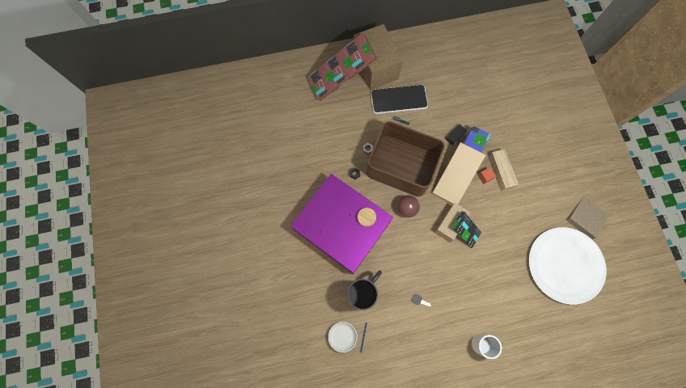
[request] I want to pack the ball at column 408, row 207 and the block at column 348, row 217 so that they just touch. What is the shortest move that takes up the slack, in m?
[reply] 0.02 metres.
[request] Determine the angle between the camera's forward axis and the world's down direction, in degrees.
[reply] 15 deg.
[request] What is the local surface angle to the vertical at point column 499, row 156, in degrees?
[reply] 89 deg.
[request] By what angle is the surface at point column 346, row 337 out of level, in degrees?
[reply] 0 deg.
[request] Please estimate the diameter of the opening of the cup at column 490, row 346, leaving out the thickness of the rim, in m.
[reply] 0.04 metres.
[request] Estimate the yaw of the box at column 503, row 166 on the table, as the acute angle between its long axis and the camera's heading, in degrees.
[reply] 12 deg.
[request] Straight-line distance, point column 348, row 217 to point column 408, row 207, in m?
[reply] 0.15 metres.
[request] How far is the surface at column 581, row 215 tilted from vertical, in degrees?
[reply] 75 deg.
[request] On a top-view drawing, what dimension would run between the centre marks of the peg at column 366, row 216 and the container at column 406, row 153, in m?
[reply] 0.18 metres.
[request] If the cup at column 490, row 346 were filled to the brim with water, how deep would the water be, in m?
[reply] 0.06 metres.
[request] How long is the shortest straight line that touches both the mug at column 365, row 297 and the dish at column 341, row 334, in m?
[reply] 0.04 metres.
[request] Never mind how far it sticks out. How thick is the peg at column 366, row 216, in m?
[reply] 0.04 metres.
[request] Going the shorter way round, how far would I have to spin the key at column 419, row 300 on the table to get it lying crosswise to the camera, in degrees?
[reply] 25 deg.
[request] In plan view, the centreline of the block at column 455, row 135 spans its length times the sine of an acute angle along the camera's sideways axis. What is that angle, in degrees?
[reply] 46 deg.
